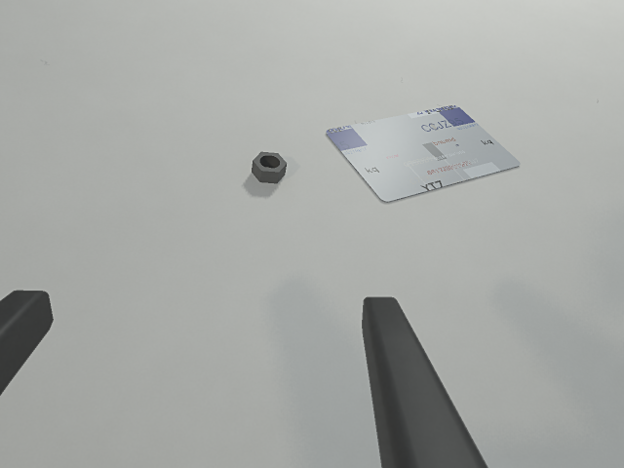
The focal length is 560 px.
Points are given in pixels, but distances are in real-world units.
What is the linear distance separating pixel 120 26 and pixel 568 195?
25.3 centimetres

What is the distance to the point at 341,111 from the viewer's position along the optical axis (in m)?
0.289

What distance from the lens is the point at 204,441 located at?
0.161 m

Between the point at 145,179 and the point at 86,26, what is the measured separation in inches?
5.09

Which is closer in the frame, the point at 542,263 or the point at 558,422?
the point at 558,422

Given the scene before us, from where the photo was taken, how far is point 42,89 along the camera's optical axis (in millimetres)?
261

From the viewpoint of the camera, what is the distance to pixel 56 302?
184mm

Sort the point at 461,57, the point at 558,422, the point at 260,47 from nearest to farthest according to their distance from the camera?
1. the point at 558,422
2. the point at 260,47
3. the point at 461,57

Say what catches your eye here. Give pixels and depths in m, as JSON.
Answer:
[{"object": "card", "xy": [420, 151], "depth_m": 0.275}, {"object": "nut", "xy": [264, 166], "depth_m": 0.248}]

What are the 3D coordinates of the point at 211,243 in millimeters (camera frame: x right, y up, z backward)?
(-38, -4, -213)

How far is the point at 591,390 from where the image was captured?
0.195 m

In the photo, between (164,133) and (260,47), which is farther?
(260,47)

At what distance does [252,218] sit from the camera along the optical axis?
22.5 centimetres

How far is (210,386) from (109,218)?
0.080 metres

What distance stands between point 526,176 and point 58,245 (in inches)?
8.36

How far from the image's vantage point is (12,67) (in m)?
0.269

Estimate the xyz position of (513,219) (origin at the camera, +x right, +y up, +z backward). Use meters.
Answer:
(0.090, 0.006, -0.252)

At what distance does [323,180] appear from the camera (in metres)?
0.249
